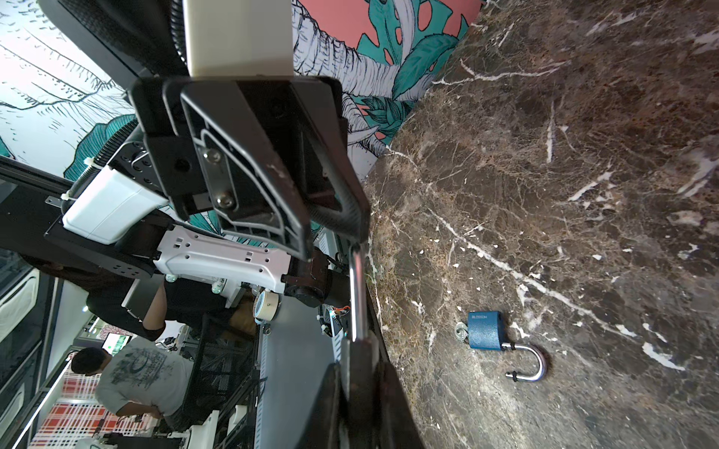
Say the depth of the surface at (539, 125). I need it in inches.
The depth is 12.6 inches.
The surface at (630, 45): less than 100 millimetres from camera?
No
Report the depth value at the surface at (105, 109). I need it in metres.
Its depth is about 0.518 metres.
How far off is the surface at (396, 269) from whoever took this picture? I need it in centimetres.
Maybe 44.1 centimetres.
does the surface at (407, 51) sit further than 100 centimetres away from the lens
No
